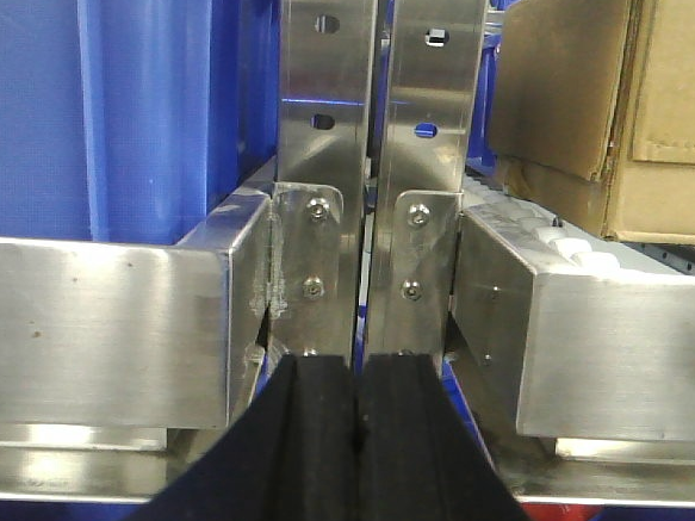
In this image, is the spot at pixel (334, 42) over 0.5 m away from the camera? Write 1 for yes and 0 for no.
0
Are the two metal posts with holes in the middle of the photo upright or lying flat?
The two metal posts are upright.
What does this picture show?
It shows a close view of a metal rack with two bolted posts in the middle, a blue container on the left, cardboard boxes beside white rollers on the right, and dark gripper jaws at the bottom.
Is the distance from the camera to the shelf lip near (621, 347) greater than the distance to the box near (627, 98)? Write 1 for yes and 0 for no.
0
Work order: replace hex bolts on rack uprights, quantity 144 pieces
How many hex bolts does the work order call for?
144 pieces
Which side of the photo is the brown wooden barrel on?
It's cardboard boxes, not a barrel, on the right.
